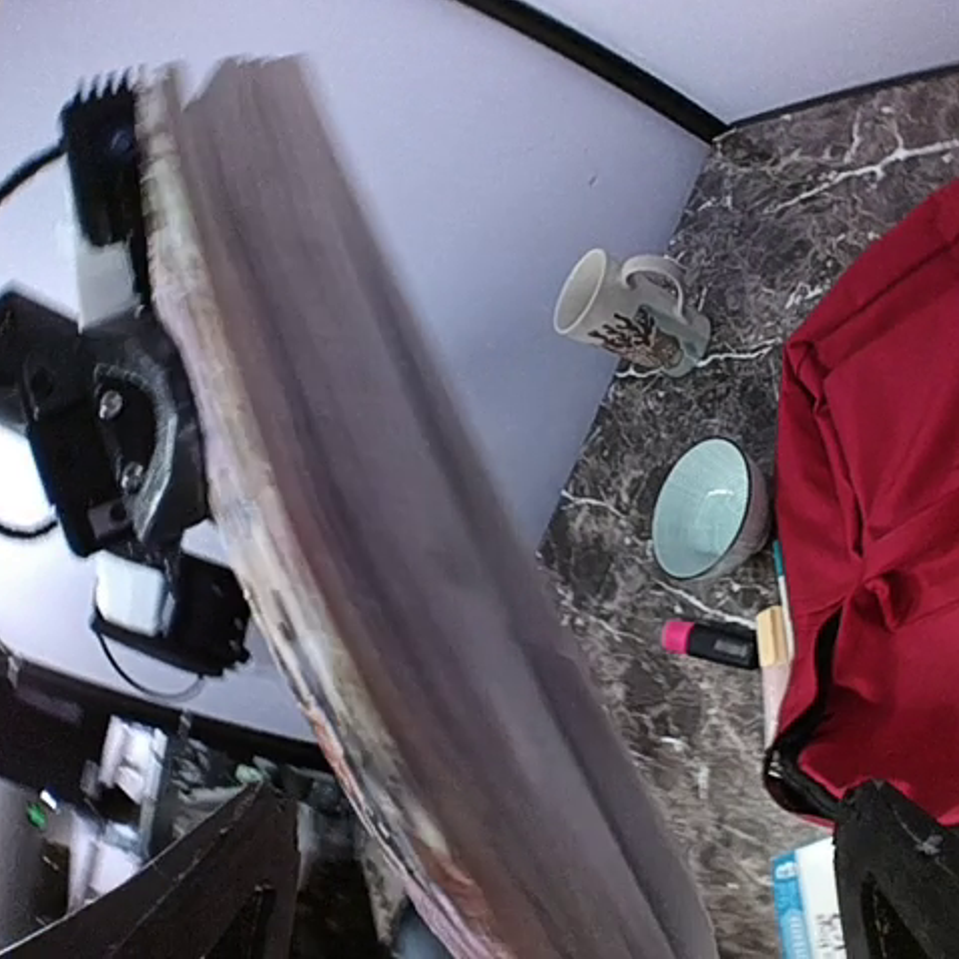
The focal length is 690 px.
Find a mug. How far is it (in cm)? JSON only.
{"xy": [610, 307], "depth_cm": 62.4}
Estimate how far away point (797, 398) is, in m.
0.467
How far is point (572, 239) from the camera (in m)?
0.841
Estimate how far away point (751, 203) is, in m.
0.688
